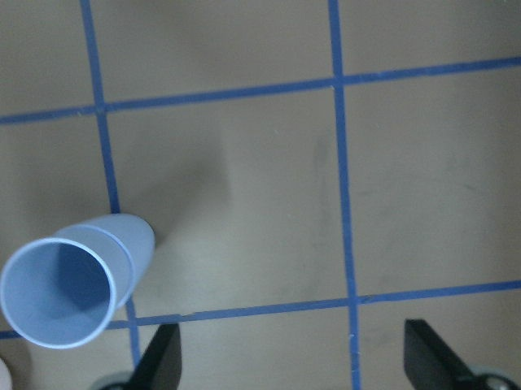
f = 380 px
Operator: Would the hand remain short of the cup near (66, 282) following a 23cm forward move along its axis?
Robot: No.
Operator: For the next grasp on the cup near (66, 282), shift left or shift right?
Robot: Left.
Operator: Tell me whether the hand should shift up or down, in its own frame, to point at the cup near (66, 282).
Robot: Down.
